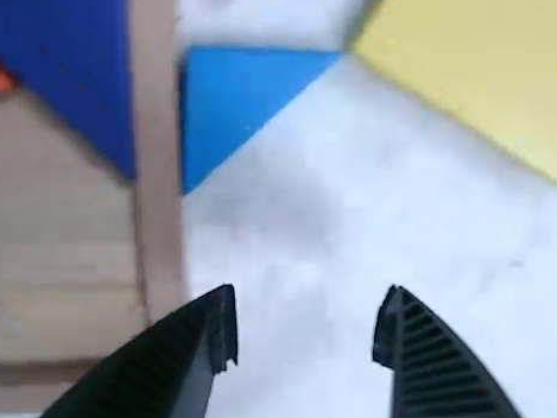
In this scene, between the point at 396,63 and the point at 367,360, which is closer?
the point at 396,63

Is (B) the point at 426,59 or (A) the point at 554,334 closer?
(B) the point at 426,59

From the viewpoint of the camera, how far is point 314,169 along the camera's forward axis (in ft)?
0.443

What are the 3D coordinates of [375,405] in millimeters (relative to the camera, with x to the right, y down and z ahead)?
(29, 59, 159)

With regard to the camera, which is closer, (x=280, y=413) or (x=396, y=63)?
(x=396, y=63)

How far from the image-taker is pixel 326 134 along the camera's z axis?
13.2 centimetres

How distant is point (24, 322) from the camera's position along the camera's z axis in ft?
0.488

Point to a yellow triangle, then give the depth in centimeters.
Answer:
[499, 46], 12.2 centimeters

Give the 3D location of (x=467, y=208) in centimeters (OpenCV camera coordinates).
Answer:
(4.8, 0.0, 14.0)

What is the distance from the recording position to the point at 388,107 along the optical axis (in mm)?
130

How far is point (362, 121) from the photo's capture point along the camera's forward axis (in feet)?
0.430

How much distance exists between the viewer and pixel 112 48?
0.399ft

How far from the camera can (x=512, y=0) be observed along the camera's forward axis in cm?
12.0

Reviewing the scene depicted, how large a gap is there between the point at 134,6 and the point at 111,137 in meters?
0.030

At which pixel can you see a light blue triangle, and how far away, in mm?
(232, 94), 124 mm

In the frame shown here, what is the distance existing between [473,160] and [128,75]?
86 millimetres

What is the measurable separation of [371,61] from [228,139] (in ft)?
0.122

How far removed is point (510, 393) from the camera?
15.9 centimetres

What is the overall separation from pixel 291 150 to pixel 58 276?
7.2cm
